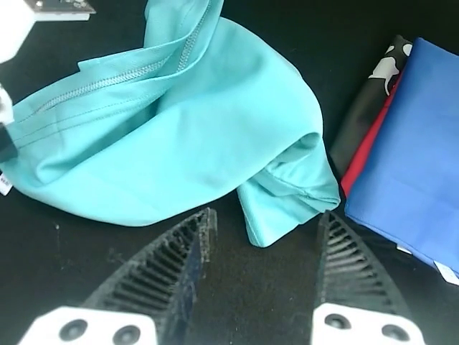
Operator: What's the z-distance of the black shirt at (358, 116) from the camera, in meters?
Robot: Looks like 0.283 meters.
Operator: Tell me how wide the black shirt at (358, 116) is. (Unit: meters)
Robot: I'd say 0.023 meters.
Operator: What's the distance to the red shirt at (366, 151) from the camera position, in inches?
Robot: It's roughly 10.5 inches from the lens.
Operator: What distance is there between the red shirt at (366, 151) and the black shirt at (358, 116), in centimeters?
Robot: Just about 3.6 centimeters.
